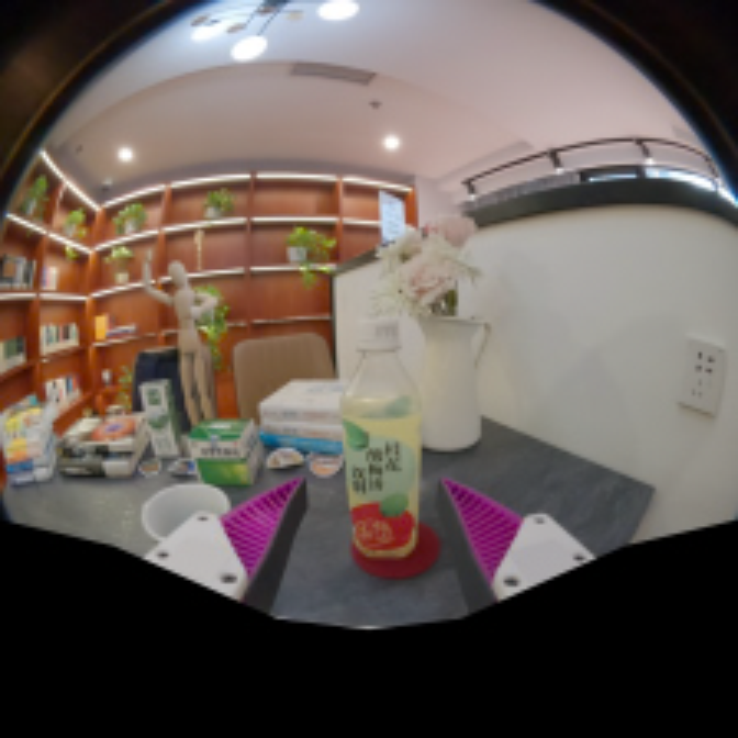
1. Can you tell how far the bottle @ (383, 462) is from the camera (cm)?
18.4
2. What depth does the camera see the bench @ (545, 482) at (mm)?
300
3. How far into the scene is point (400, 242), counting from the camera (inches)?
17.6
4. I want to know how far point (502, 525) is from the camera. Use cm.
9.1
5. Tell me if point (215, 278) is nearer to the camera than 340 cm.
Yes.
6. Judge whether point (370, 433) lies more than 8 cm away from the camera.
Yes.
